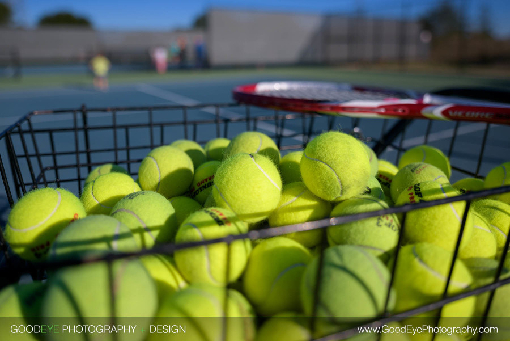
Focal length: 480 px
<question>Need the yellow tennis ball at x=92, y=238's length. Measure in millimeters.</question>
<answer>Around 56 millimeters.</answer>
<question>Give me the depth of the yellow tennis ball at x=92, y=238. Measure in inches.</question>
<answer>Around 13.0 inches.</answer>
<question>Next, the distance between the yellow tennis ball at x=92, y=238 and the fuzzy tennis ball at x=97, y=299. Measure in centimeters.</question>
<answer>Around 4.3 centimeters.</answer>
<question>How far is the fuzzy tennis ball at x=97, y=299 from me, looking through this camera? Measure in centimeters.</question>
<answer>Around 31.0 centimeters.</answer>
